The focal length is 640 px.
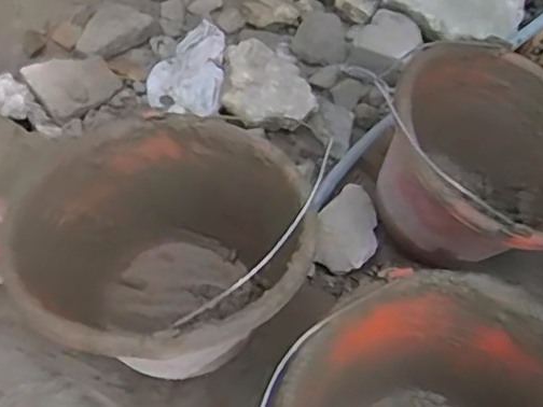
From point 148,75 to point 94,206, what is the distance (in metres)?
0.319

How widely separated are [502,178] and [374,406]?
0.325 meters

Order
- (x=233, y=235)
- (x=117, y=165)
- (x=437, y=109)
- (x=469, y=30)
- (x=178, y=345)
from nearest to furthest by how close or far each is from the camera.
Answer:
(x=178, y=345)
(x=117, y=165)
(x=233, y=235)
(x=437, y=109)
(x=469, y=30)

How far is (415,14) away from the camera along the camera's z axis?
864 mm

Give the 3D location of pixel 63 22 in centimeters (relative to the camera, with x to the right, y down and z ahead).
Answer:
(-30.2, -26.3, 93.7)

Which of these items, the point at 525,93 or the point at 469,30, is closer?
the point at 525,93

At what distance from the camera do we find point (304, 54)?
0.894 meters

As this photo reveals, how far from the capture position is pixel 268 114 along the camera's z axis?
82.3 cm

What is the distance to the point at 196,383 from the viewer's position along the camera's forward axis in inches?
23.95

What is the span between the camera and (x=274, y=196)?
59.9 cm

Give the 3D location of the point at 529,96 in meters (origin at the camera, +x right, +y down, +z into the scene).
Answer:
(0.287, -0.119, 0.705)

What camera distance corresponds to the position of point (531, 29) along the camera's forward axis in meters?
0.876

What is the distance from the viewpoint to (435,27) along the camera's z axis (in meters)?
0.858

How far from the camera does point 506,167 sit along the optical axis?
74.6 cm

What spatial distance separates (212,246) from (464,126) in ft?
1.088

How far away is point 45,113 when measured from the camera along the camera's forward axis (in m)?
0.838

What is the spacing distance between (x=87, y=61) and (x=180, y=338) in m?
0.524

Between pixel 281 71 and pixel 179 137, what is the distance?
11.37 inches

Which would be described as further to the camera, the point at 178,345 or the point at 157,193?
the point at 157,193

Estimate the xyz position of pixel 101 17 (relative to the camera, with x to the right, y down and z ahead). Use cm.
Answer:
(-24.1, -26.4, 91.7)

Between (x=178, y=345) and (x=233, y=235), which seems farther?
(x=233, y=235)

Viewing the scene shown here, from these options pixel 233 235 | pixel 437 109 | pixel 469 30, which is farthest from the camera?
pixel 469 30

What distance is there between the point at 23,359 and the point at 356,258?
361 mm
